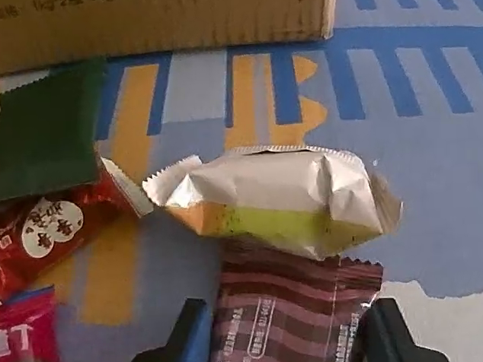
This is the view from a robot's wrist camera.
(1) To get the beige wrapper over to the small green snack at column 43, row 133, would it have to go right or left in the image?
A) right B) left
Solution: B) left
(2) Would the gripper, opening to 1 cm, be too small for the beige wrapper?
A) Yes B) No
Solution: A) Yes
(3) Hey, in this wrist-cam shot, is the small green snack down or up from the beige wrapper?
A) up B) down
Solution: A) up
